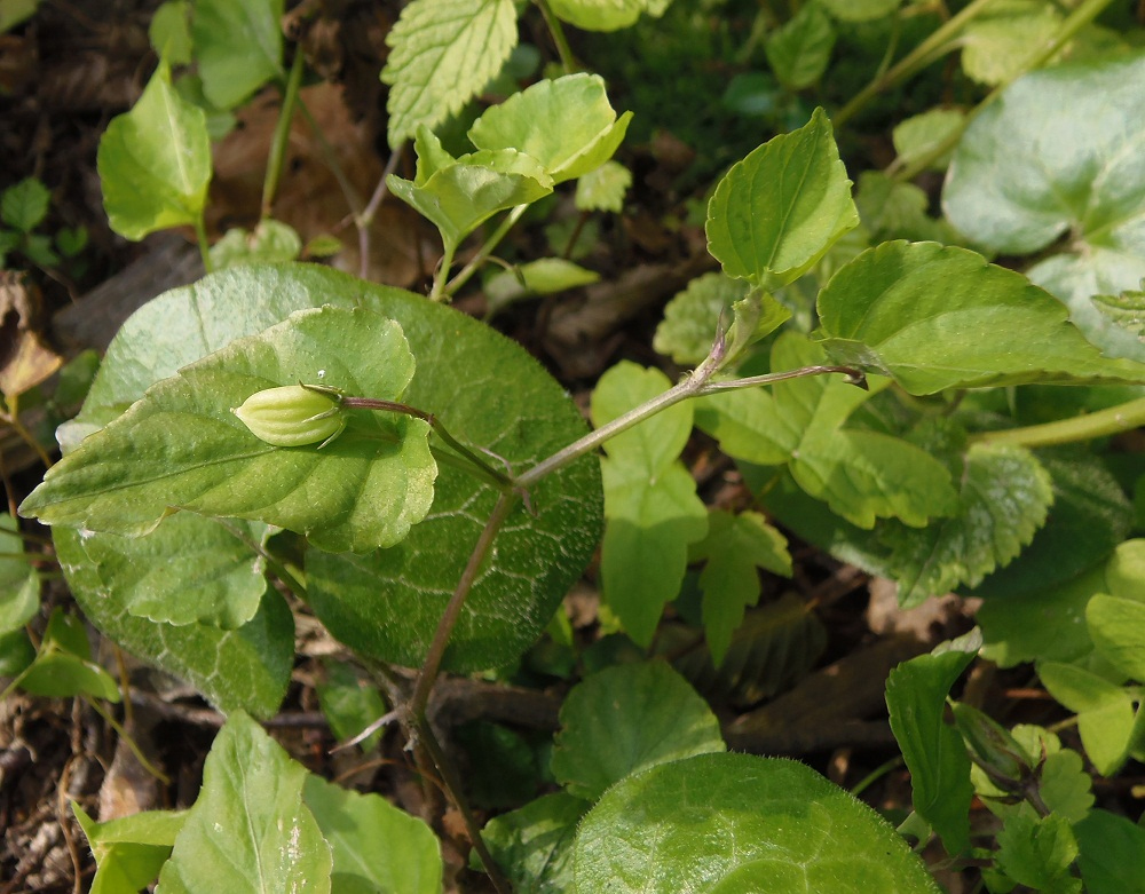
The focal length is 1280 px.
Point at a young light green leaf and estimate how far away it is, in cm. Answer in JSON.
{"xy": [251, 468], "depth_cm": 10.6}
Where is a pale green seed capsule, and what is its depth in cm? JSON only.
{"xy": [293, 416], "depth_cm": 10.3}
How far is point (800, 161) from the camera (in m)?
0.11
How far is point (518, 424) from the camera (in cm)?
13.8
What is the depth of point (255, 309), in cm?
13.9
